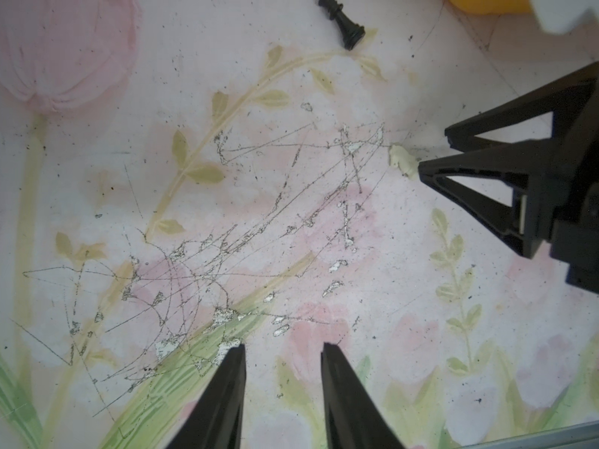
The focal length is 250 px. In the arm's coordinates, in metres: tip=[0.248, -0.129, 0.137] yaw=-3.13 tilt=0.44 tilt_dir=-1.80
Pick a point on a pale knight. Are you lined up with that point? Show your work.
Pale knight: at (402, 159)
Spot straight below the gripper: (268, 274)
Error right in the picture ≈ 0.117 m
Error up in the picture ≈ 0.094 m
Picture right, in the arm's axes = (cos(yaw), sin(yaw)) = (cos(-3.13), sin(-3.13)) = (-1.000, -0.012)
Picture up, in the arm's axes = (-sin(yaw), cos(yaw)) = (0.012, -1.000)
Move = error right × picture right + error up × picture up = 0.117 × (-1.000, -0.012) + 0.094 × (0.012, -1.000) = (-0.116, -0.095) m
Goal = tip + move = (0.248, -0.129) + (-0.116, -0.095) = (0.132, -0.224) m
Length of the move = √((-0.116)² + (-0.095)²) = 0.150 m
Lined up (within 0.02 m)? 0.150 ≥ 0.02, so no
